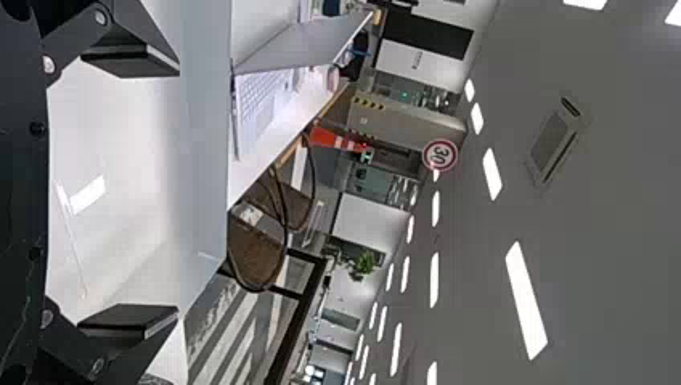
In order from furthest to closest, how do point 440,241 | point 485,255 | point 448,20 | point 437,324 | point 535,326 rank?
point 448,20 > point 440,241 > point 437,324 > point 485,255 > point 535,326

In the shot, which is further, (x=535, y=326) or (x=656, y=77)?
(x=535, y=326)

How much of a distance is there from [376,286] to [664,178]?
29.197 feet

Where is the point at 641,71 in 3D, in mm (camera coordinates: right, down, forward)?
(2269, -907, 2598)

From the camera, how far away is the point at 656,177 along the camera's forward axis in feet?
7.09

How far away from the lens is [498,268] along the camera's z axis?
394.0cm

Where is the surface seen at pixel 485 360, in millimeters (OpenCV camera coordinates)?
(1493, 1746, 3554)

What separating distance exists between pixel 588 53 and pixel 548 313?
259.9 centimetres

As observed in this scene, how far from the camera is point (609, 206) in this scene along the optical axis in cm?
248.6

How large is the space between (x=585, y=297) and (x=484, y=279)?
1.81 m

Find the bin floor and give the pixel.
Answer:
(113,145)

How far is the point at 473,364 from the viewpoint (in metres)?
3.80

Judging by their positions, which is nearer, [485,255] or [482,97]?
[485,255]

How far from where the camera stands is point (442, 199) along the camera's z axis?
7843mm

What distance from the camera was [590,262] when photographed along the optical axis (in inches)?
98.99

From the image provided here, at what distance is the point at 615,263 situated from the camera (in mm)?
2277

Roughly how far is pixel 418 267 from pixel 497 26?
5.86 m

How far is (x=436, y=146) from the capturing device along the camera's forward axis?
4.56 metres
